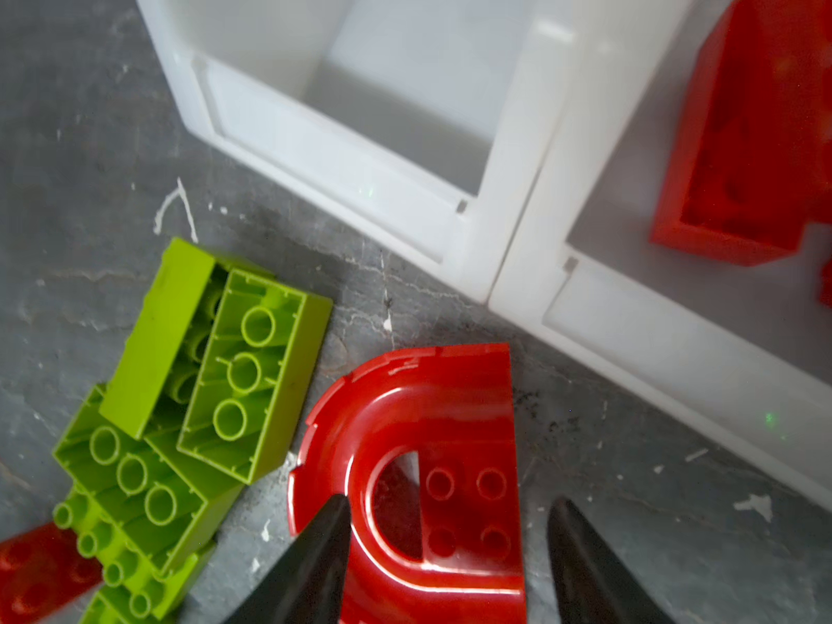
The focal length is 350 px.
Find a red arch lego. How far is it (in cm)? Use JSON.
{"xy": [432, 411], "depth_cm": 11.4}
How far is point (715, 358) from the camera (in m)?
0.079
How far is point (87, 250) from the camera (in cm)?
16.6
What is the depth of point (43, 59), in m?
0.178
